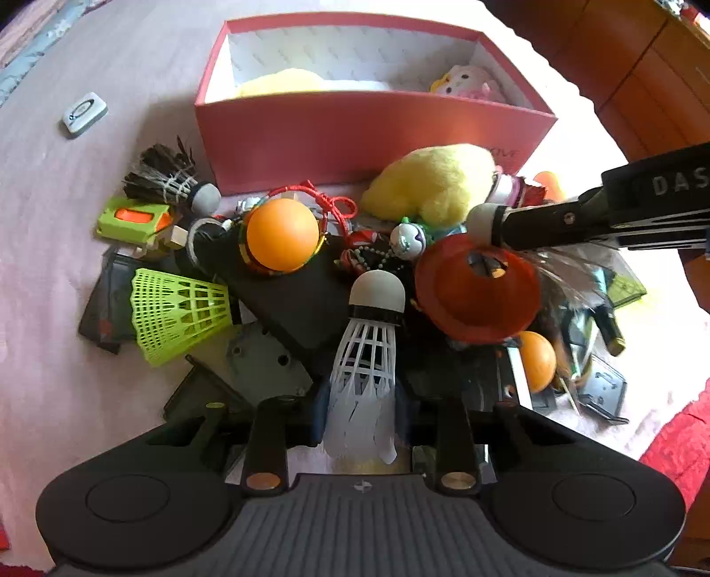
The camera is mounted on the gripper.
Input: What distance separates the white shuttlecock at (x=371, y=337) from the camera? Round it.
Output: 14 cm
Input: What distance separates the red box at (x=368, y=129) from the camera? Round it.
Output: 21 cm
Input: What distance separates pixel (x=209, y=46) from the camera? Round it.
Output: 34 cm
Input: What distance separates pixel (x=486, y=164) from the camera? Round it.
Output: 20 cm
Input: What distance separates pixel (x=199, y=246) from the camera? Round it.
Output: 19 cm
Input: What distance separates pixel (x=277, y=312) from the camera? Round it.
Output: 17 cm
